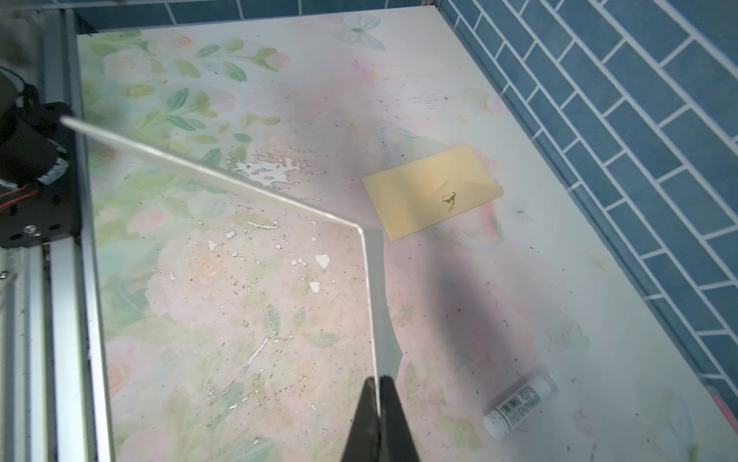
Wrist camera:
[request] The envelope: how wide?
a: 65 millimetres
b: 185 millimetres
c: 109 millimetres
d: 313 millimetres
[reply] c: 109 millimetres
[request] Find the depth of the glue stick.
a: 75 millimetres
b: 318 millimetres
c: 121 millimetres
d: 197 millimetres
[reply] b: 318 millimetres
